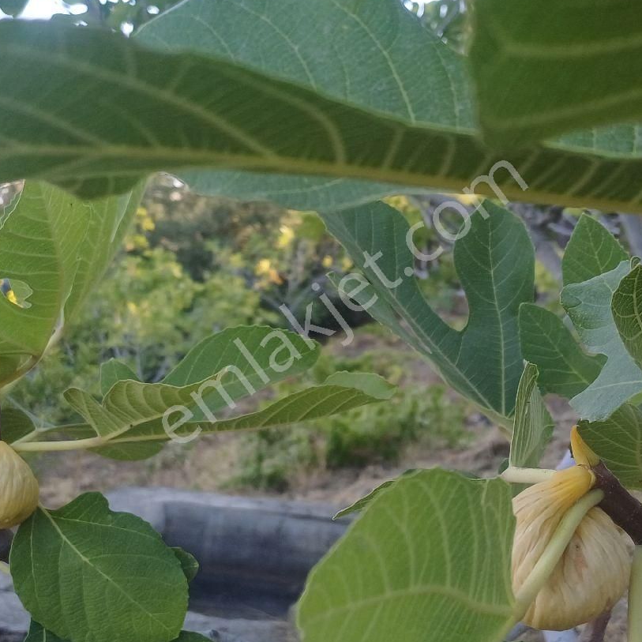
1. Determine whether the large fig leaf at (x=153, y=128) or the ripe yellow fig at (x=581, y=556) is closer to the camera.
the large fig leaf
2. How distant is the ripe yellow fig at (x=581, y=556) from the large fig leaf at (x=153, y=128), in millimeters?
197 mm
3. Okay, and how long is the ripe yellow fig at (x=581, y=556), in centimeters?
5.2 cm
